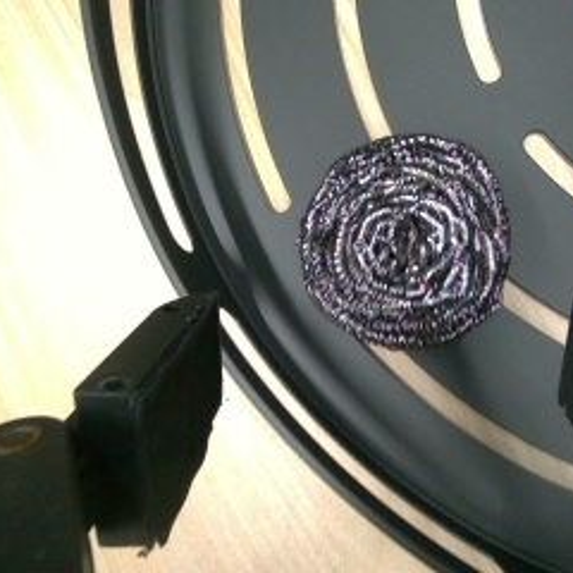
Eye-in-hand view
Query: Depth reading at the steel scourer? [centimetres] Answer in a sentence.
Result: The camera is separated from the steel scourer by 13.1 centimetres.
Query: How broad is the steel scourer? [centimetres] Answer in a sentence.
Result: Side to side, the width of the steel scourer is about 5.4 centimetres.
